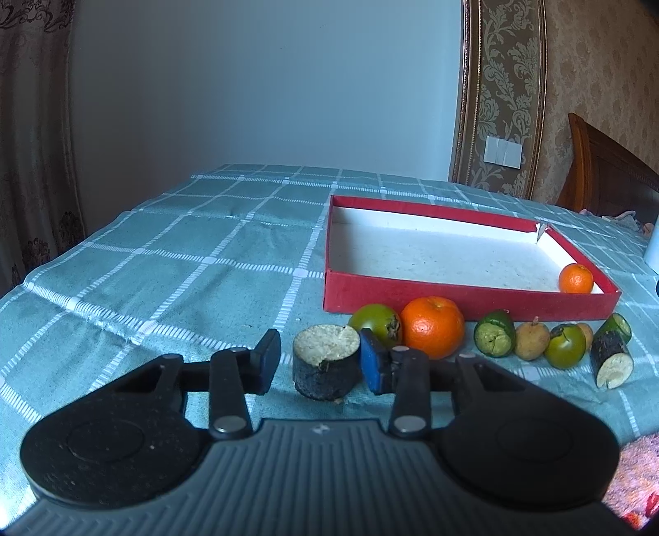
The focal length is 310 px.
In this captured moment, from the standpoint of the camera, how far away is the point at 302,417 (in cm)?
14.2

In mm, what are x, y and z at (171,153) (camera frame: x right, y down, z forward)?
(-448, -326, 811)

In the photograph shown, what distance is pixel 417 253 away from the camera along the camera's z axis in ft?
1.030

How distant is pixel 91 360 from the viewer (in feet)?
0.494

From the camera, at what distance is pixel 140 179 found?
82.4cm

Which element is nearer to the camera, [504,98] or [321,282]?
[321,282]

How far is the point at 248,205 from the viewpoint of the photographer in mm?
427

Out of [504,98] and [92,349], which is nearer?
[92,349]

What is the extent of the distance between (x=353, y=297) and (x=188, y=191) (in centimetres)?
40.7

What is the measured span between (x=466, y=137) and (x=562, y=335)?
2.709ft

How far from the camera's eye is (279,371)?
0.170m

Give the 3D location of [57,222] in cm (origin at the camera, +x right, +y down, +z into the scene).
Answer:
(-86.6, -12.9, 73.0)

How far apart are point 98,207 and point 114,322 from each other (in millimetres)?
898

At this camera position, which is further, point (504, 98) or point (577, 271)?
point (504, 98)

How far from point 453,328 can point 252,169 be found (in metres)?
0.599

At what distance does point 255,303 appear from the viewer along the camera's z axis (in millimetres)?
229

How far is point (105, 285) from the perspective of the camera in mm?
226

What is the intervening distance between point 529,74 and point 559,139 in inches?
13.74

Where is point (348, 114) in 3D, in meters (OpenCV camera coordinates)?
(0.084, -0.429, 0.823)

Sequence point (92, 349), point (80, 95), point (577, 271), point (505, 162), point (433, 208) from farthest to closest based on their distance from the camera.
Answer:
point (505, 162), point (80, 95), point (433, 208), point (577, 271), point (92, 349)

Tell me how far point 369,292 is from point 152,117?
0.887 meters

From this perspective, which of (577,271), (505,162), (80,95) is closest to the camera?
(577,271)

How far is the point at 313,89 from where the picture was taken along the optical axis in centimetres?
78.1
